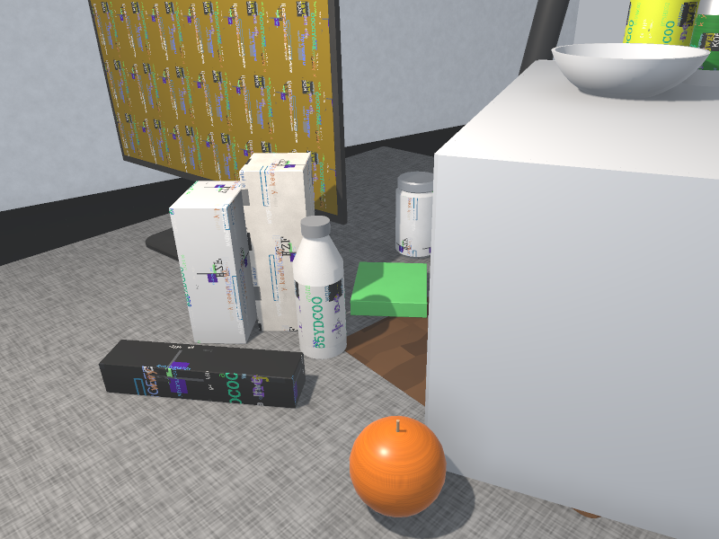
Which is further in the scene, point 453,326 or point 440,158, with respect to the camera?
point 453,326

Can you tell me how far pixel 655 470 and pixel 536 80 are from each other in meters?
0.407

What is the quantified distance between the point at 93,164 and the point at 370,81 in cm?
212.7

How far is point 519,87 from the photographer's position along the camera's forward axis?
571 millimetres

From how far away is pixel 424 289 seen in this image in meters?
0.709

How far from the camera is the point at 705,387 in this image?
13.95 inches

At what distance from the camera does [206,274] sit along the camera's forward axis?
0.610 meters

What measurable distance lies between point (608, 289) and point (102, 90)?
12.152ft

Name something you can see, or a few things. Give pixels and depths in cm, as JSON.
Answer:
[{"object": "bottle", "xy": [319, 291], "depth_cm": 58.0}, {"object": "bowl", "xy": [627, 71], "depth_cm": 47.0}]

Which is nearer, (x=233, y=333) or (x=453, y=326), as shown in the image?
(x=453, y=326)

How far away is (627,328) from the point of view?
35.8 centimetres

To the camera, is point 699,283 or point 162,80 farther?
point 162,80

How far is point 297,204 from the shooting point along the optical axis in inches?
23.45

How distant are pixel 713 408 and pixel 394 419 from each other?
215mm

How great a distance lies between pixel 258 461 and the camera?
48.9 cm

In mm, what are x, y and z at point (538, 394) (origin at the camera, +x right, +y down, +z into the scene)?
(129, 90, 405)

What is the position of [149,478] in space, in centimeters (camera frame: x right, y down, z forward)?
(-17.7, 17.7, 47.5)

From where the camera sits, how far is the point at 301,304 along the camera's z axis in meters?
0.596
